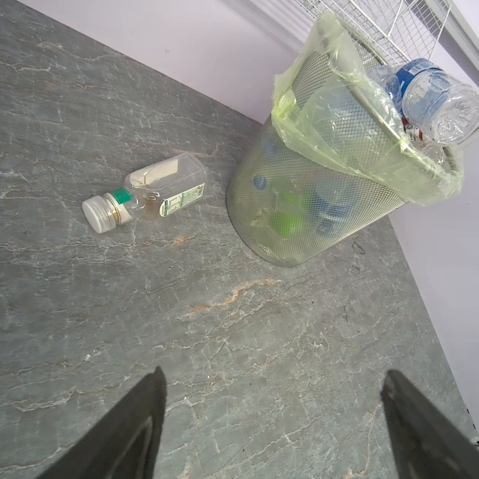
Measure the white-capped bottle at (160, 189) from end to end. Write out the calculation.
Physical size ≈ 16.3 cm
Edges: (86, 217), (206, 173)
Apparent size = √((206 − 86)² + (217 − 173)²) = 128 px
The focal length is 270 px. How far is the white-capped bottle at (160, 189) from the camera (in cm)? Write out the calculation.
Depth = focal length × physical size / apparent size = 270 × 16.3 / 128 = 34.4 cm
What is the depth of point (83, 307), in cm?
29.5
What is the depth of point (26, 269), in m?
0.282
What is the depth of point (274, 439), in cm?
34.7
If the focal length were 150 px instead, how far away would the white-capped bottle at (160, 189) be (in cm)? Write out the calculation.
Depth = focal length × physical size / apparent size = 150 × 16.3 / 128 = 19.1 cm
